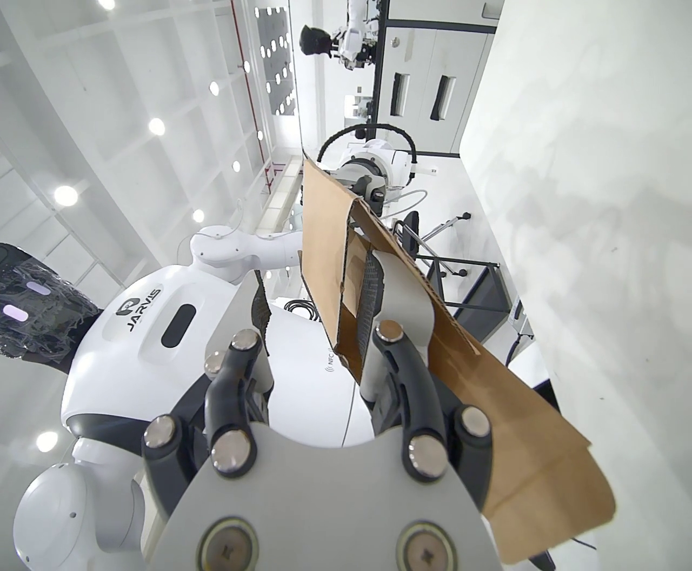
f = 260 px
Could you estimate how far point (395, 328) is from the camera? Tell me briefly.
The camera sees point (395, 328) at a depth of 0.084 m.
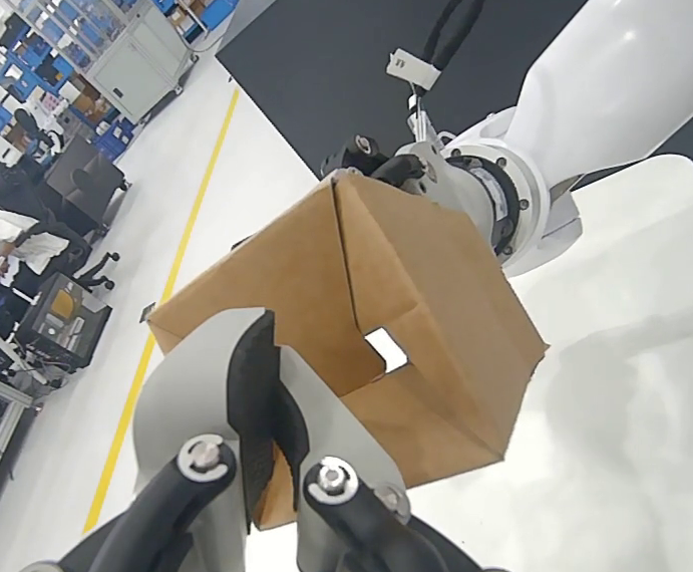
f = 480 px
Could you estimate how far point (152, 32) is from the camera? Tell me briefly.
The camera sees point (152, 32) at a depth of 5.326 m.
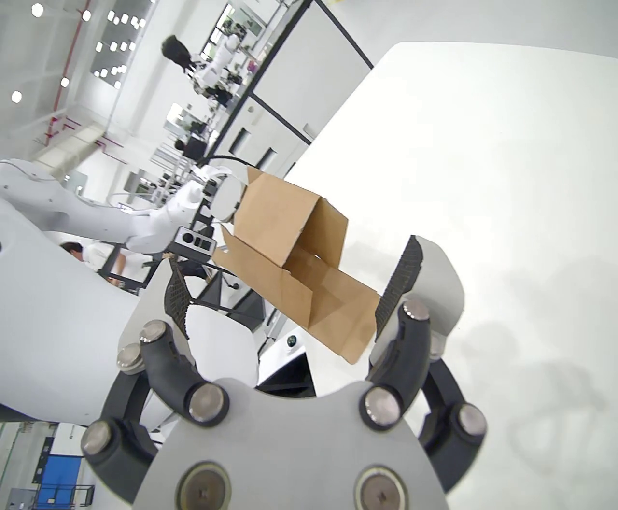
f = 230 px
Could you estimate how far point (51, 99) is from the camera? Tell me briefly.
The camera sees point (51, 99) at a depth of 4.248 m.
